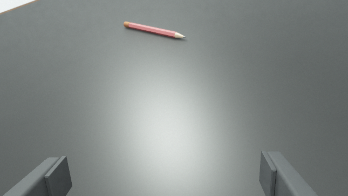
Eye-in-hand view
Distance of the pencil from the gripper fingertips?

Something like 0.359 m.

